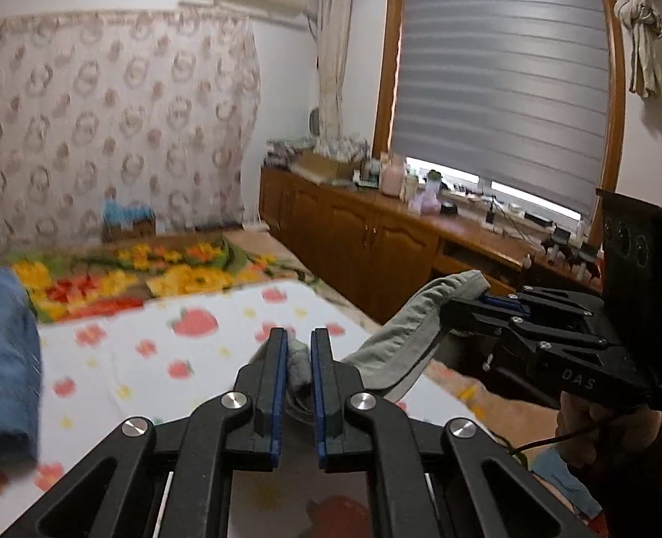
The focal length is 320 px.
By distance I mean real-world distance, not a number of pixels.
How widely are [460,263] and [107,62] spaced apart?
219.8 cm

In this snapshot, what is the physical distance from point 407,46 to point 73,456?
7.695ft

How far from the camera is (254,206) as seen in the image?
7.743ft

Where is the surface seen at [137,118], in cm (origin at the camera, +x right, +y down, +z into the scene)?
(-115.3, -92.1, 155.8)

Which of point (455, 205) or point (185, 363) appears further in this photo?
point (455, 205)

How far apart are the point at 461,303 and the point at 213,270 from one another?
1139 millimetres

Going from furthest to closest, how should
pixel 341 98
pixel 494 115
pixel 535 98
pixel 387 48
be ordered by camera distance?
pixel 341 98
pixel 387 48
pixel 494 115
pixel 535 98

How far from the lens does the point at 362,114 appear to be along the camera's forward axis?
2.040m

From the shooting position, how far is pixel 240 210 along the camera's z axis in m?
2.264

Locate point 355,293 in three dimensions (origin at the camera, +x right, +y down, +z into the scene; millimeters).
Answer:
(138, 137, 1830)

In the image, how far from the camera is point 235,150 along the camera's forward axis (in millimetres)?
2069

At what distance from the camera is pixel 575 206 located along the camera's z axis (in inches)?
49.38

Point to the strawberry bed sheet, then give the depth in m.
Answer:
(203,354), 0.419 m

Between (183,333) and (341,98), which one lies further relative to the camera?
(341,98)

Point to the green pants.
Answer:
(404, 344)

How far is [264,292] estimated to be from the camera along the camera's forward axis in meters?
0.599

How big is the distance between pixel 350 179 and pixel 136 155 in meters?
1.364

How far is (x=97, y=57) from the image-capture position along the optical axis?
3.978ft

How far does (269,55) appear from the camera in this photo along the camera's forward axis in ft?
6.326
